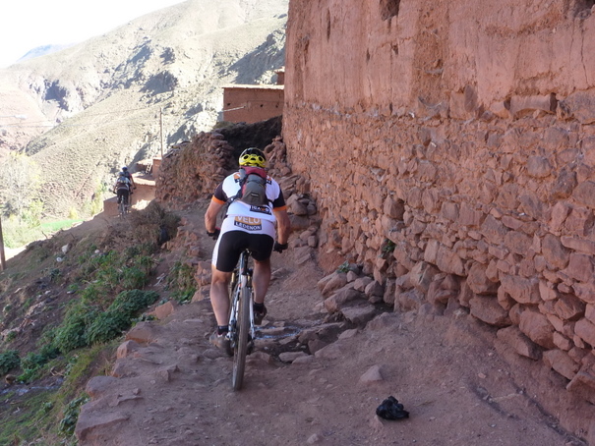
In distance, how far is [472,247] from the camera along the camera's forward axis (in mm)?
3842

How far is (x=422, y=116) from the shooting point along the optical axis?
4516 mm

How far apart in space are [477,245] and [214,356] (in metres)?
2.30

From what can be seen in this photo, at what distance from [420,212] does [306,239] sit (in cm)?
297

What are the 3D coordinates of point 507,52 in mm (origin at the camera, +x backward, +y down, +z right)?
(-3445, -1004, 1238)

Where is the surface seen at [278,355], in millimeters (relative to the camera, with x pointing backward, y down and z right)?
(-4688, 1059, -150)

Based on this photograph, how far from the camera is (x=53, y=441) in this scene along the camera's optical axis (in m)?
4.80

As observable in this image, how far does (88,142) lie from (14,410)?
43998mm

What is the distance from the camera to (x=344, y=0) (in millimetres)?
6426

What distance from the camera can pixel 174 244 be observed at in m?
10.6

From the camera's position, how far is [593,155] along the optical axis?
2.79m

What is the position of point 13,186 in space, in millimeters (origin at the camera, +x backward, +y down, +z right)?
(-42438, -2673, -20598)

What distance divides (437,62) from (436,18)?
32cm

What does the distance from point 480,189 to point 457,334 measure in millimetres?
969

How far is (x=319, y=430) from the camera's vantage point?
3354mm

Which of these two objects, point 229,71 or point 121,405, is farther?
point 229,71

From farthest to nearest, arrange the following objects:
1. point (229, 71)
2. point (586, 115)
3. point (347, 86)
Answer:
point (229, 71), point (347, 86), point (586, 115)

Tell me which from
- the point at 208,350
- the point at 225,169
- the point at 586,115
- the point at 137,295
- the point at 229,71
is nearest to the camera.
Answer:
the point at 586,115

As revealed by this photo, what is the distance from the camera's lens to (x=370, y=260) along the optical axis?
5652 mm

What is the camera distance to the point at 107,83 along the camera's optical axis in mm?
72250

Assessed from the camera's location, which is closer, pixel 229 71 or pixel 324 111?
pixel 324 111

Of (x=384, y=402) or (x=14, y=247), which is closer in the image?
(x=384, y=402)

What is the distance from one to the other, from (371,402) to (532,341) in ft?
3.33
